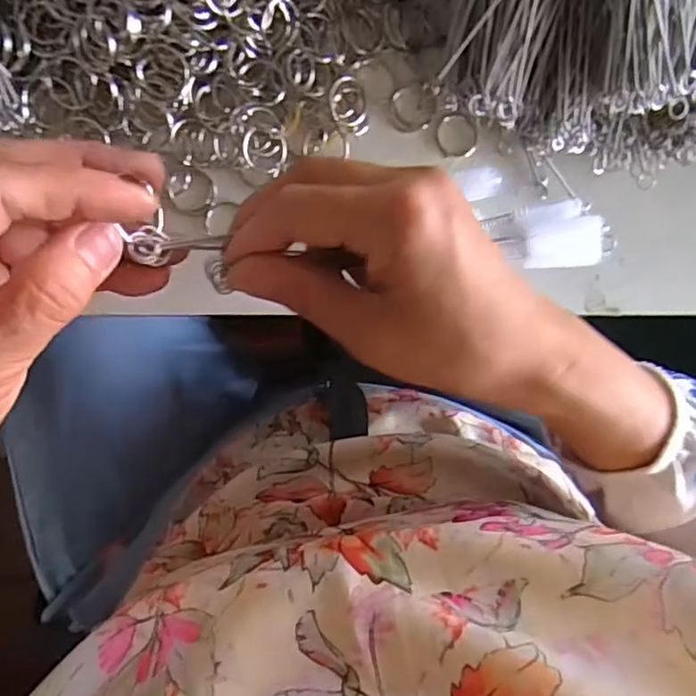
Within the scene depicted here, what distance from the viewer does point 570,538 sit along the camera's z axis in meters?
0.221

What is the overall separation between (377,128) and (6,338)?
0.779 ft

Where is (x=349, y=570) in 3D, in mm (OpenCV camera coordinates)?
(0, 78, 213)

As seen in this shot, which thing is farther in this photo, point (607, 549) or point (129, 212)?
point (607, 549)

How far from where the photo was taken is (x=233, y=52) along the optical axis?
0.304 meters

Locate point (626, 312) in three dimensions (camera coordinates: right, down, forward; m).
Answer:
(0.172, -0.022, 0.372)

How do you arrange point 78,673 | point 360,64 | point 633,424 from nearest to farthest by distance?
1. point 78,673
2. point 633,424
3. point 360,64

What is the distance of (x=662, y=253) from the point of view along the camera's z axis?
37.4 cm

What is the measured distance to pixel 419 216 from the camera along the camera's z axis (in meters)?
0.190

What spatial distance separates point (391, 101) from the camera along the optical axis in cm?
33.9

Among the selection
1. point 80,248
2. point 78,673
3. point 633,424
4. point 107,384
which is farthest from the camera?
point 107,384

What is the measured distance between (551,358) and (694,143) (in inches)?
8.59

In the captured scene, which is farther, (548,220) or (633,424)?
(548,220)

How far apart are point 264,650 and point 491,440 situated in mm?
217

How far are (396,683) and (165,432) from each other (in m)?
0.249

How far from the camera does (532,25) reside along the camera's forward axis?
0.993ft

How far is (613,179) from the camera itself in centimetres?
35.5

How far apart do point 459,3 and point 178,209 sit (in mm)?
178

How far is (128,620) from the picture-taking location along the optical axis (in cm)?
21.3

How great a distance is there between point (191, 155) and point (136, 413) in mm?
165

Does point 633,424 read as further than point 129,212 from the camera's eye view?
Yes

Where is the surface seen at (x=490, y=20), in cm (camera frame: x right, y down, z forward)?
(7.0, -16.2, 30.0)

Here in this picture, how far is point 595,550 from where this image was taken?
0.691 ft
